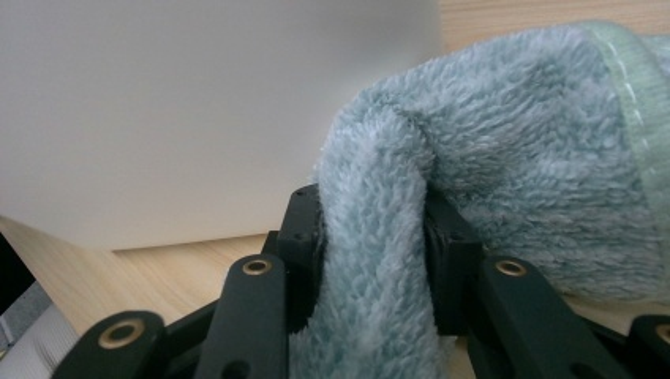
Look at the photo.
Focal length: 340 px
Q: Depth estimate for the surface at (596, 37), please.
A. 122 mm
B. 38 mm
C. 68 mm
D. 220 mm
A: C
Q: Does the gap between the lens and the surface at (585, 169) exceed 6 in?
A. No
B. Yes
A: A
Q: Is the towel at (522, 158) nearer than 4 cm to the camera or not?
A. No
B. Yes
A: A
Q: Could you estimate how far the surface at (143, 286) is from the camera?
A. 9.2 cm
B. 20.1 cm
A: B
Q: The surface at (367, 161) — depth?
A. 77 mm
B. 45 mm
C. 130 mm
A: A
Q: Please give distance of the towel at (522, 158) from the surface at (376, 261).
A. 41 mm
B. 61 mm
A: A
